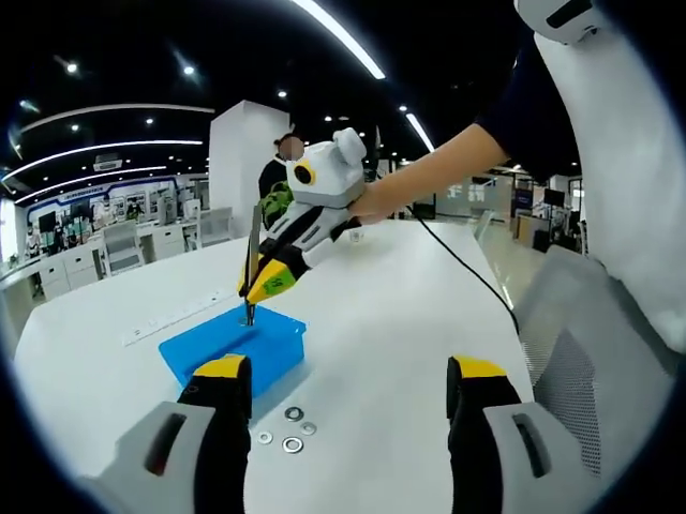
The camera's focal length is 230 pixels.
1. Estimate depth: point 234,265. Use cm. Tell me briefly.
Point 234,265 sits 68.1 centimetres from the camera.
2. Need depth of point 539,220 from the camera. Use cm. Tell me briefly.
Relative to the camera, point 539,220 sits at a depth of 398.2 centimetres.
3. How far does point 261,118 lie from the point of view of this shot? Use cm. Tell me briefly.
Along the camera's viewing axis, point 261,118 is 283.0 centimetres out.
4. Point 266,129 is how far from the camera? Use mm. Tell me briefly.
Point 266,129 is at a depth of 2969 millimetres.
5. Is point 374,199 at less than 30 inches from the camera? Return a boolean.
true
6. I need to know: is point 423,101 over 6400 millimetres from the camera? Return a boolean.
false
